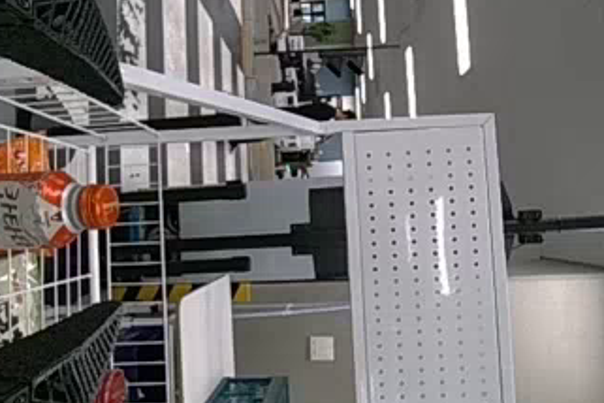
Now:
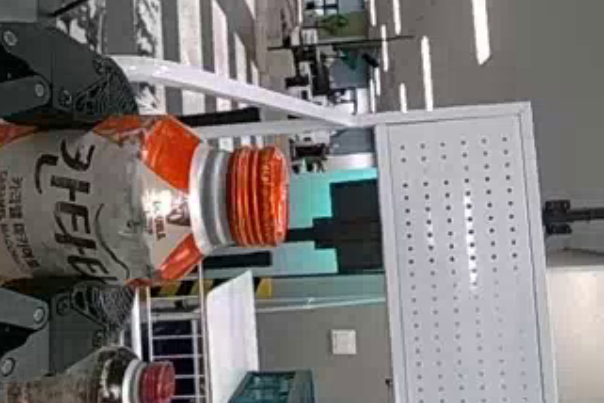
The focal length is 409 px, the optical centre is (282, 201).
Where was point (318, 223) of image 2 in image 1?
[296, 228]
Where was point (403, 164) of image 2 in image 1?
[369, 172]
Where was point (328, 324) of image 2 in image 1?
[307, 331]
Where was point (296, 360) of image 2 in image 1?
[274, 366]
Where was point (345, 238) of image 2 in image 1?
[321, 244]
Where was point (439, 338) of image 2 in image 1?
[402, 345]
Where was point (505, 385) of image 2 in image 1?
[465, 392]
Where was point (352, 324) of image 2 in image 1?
[331, 331]
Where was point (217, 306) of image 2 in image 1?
[192, 311]
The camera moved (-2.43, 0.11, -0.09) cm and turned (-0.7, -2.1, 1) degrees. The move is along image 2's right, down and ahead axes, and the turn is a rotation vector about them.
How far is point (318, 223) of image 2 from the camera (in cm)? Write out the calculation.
Match in image 1: (296, 228)
Lens distortion: small
Corrected for the turn = (296, 228) rotated by (0.7, 2.1, -1) degrees = (311, 223)
Shift in x = 311 - 318 = -7 px, too small to triangulate
Estimated depth ~ 143.1 cm
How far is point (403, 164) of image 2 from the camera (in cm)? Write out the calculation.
Match in image 1: (369, 172)
Lens distortion: small
Corrected for the turn = (369, 172) rotated by (0.7, 2.1, -1) degrees = (384, 165)
Shift in x = 384 - 403 = -19 px
Pixels from centre = 384 - 282 = 102 px
Depth = (focal length * move right - pixels from centre * move ahead) / shift = (409 * (-2.43) - 102 * (-0.09)) / (-19) = (-993.87 - (-9.18)) / (-19) = -984.69 / (-19) = 51.8 cm
